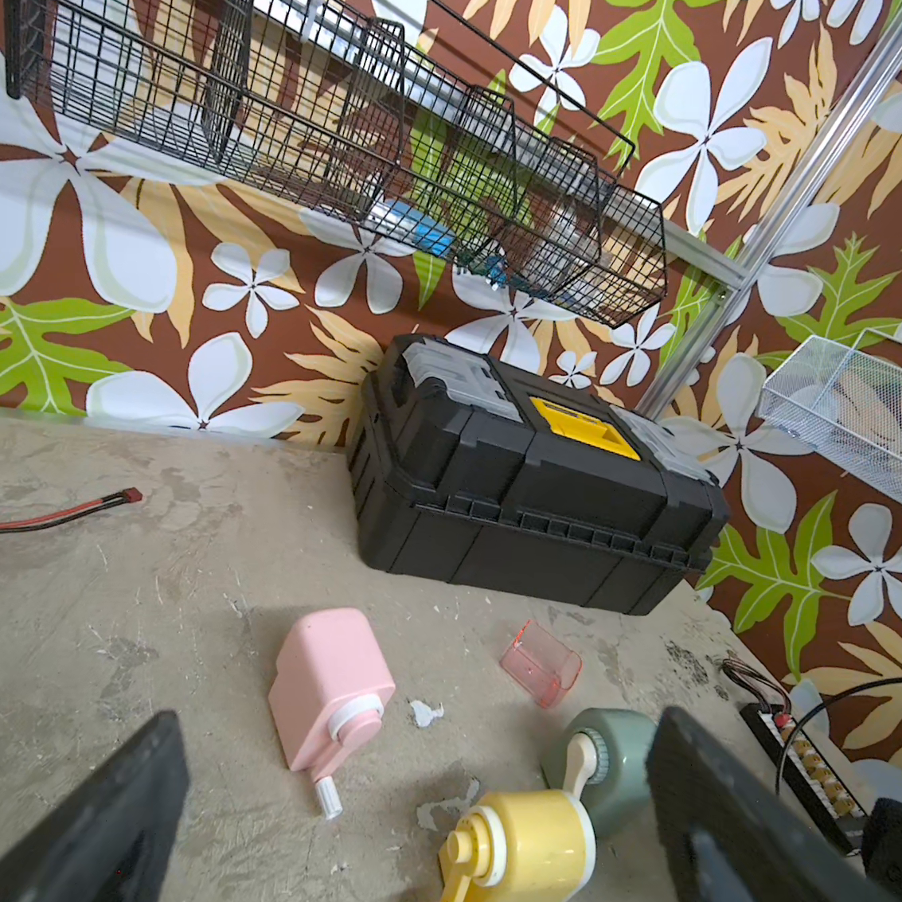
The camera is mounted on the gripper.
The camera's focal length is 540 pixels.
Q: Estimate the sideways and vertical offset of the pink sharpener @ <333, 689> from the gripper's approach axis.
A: left: 56 millimetres, down: 185 millimetres
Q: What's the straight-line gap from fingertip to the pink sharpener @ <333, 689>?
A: 252 millimetres
